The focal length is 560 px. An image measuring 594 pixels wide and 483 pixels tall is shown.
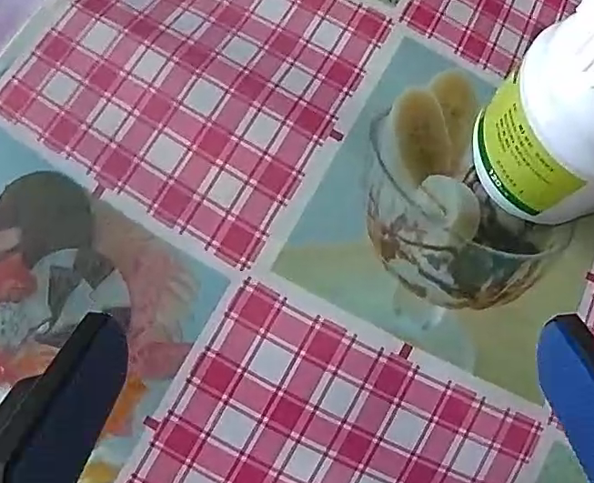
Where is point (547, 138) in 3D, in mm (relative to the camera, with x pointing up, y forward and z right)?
(29, 152, 74)

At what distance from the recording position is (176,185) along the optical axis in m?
0.199

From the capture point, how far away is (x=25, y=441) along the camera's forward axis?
76 millimetres

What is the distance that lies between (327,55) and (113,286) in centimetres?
12.3

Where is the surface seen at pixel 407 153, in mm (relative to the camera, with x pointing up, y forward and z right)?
(34, 211, 42)

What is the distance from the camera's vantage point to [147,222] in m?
0.195

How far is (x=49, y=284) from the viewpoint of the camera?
0.185m

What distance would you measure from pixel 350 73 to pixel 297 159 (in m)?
0.044

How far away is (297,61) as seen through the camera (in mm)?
217

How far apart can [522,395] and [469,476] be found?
3.5 centimetres

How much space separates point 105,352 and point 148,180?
0.104 meters

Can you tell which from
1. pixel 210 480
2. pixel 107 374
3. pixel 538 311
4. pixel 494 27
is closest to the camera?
pixel 107 374

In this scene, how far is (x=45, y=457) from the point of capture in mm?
80

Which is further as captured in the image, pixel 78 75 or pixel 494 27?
pixel 494 27

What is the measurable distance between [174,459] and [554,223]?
0.164 m

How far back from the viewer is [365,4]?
224 millimetres

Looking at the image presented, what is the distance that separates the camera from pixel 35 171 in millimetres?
193

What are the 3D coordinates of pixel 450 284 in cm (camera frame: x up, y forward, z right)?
(-1.6, 20.0, 5.6)

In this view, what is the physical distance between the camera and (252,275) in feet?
0.642

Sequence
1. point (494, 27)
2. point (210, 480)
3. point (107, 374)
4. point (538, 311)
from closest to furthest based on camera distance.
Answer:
1. point (107, 374)
2. point (210, 480)
3. point (538, 311)
4. point (494, 27)

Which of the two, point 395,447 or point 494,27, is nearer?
point 395,447

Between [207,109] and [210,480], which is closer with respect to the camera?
[210,480]

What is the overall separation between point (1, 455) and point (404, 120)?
185mm
